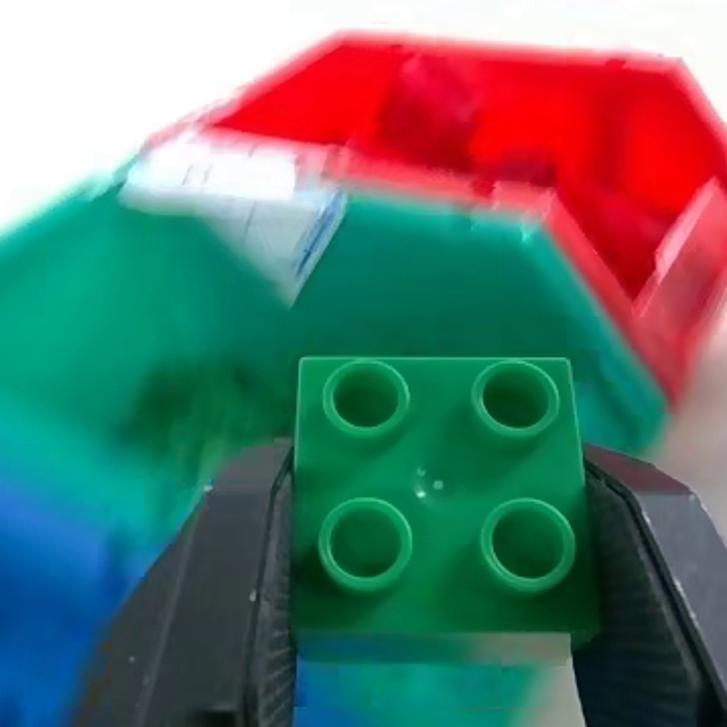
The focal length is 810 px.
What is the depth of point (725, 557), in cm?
6.8
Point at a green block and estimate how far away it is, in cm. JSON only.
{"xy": [441, 504], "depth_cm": 8.4}
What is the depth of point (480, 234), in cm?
20.5
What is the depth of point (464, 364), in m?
0.09
